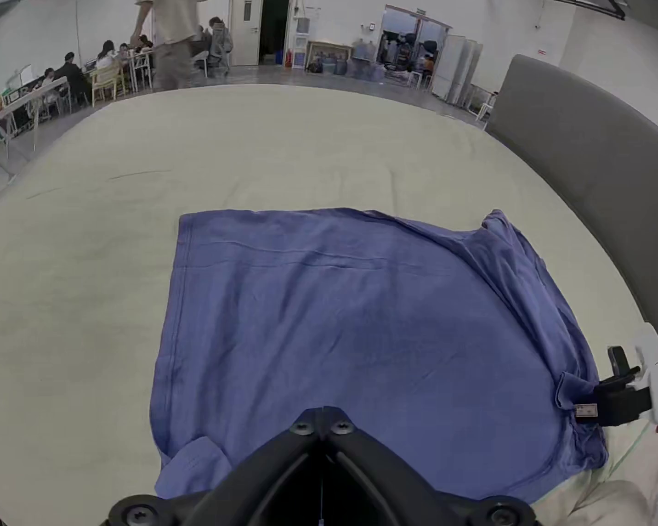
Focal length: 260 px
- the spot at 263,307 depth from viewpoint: 242 mm
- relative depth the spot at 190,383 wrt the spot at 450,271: -141 mm
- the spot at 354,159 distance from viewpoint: 492 mm
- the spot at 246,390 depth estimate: 187 mm
